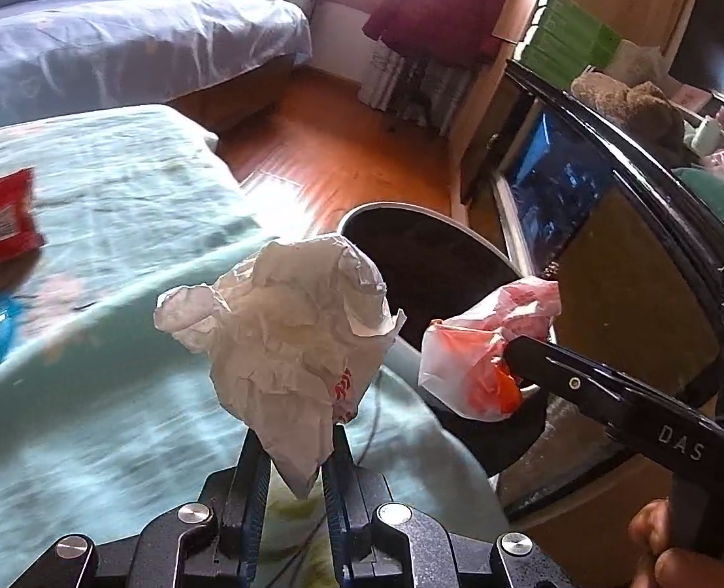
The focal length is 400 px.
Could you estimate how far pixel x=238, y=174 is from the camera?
1195 mm
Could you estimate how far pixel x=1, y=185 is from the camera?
128 mm
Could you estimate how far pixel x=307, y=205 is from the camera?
1204 mm
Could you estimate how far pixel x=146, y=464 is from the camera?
120 mm
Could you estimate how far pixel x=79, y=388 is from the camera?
125 mm
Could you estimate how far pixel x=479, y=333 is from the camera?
176 mm
